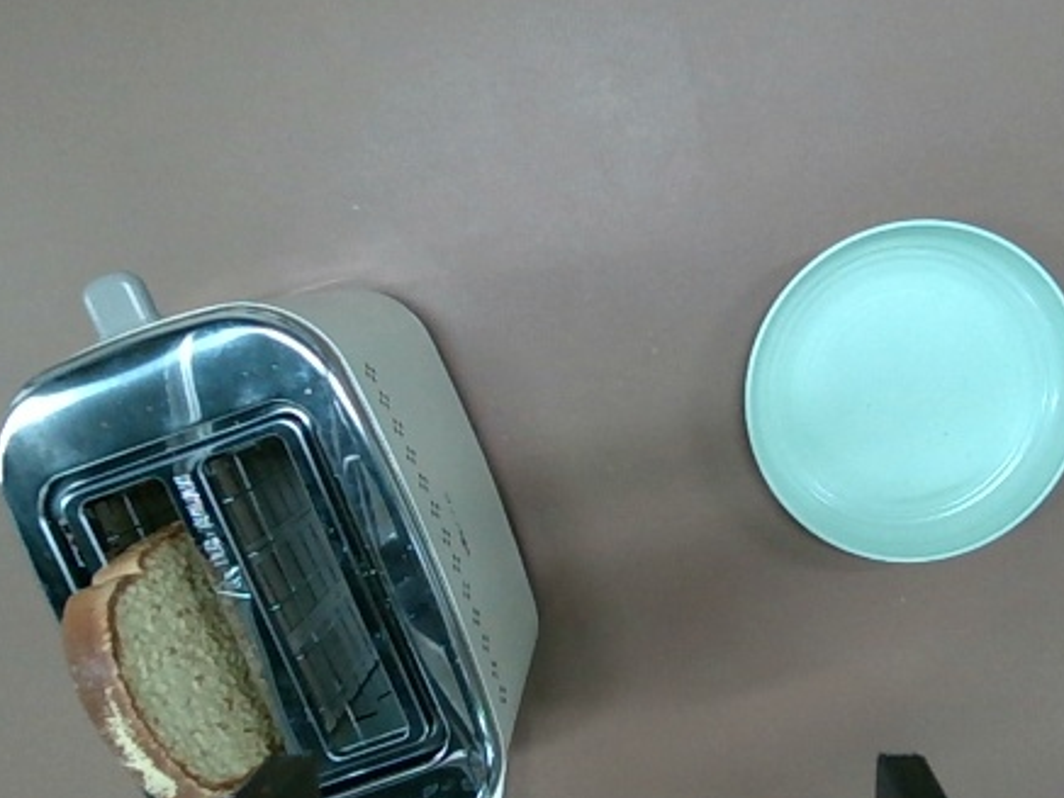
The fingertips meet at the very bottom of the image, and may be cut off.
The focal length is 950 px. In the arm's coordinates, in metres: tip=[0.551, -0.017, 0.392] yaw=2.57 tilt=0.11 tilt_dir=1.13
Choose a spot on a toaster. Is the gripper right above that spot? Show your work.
Toaster: pixel (276, 565)
Spot straight below the gripper: (632, 389)
Offset right in the image ~ -0.148 m
Offset up in the image ~ -0.042 m
Image right, in the arm's axes = (cos(yaw), sin(yaw)) = (cos(2.57), sin(2.57)) = (-0.841, 0.541)
Image up, in the arm's axes = (-sin(yaw), cos(yaw)) = (-0.541, -0.841)
Move = offset right * image right + offset up * image up = -0.148 * (-0.841, 0.541) + (-0.042) * (-0.541, -0.841) = (0.147, -0.045) m
New position = tip + move = (0.551, -0.017) + (0.147, -0.045) = (0.698, -0.062) m
Length of the move = sqrt(0.147**2 + (-0.045)**2) = 0.154 m
Lined up (within 0.02 m)? 0.154 >= 0.02, so no
